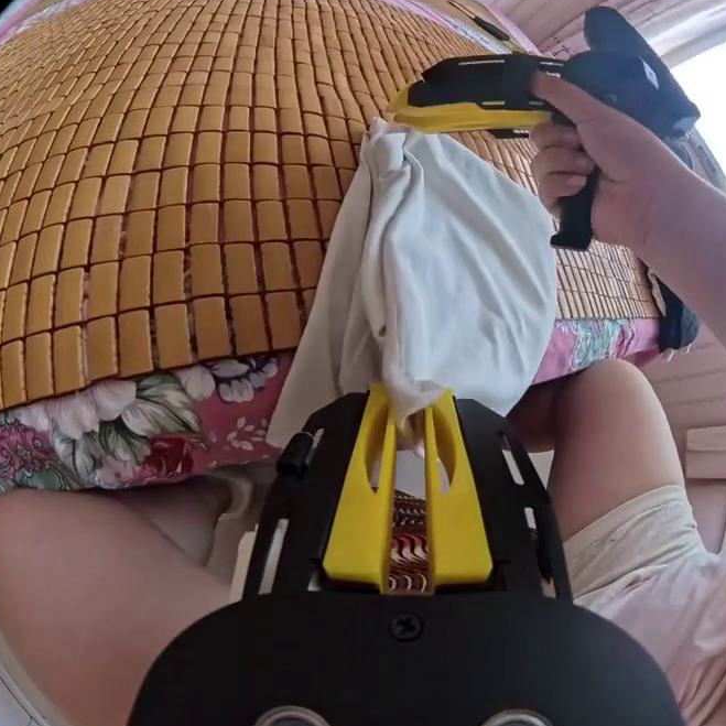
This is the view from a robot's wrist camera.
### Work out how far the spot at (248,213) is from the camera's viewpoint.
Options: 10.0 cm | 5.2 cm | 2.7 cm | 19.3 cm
19.3 cm

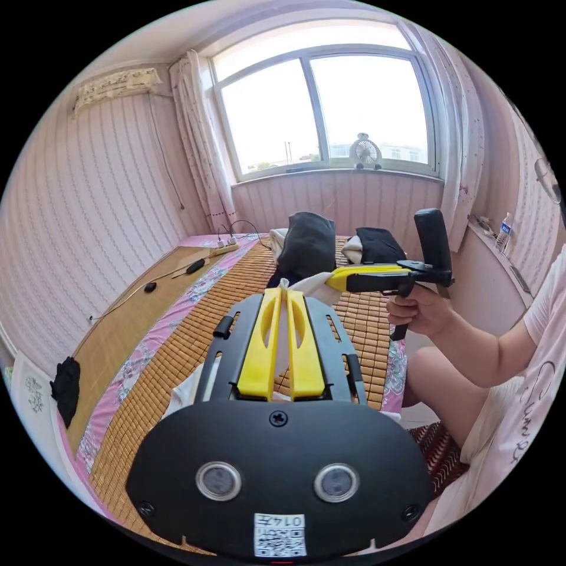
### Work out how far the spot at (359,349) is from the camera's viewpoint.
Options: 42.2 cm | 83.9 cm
42.2 cm

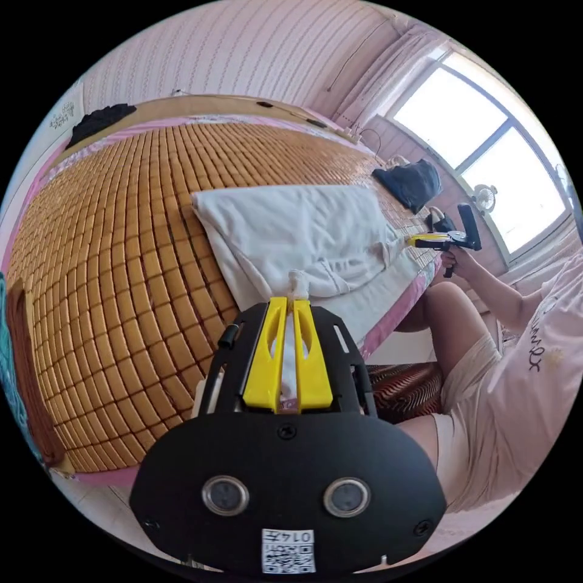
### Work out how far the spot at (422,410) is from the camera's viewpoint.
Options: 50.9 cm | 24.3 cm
24.3 cm

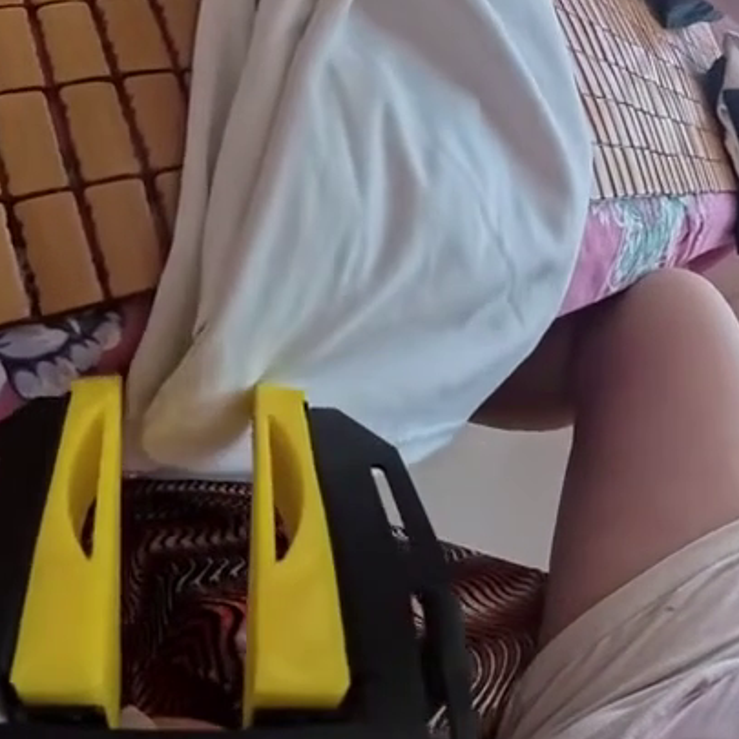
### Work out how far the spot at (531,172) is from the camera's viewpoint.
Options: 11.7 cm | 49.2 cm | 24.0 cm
24.0 cm

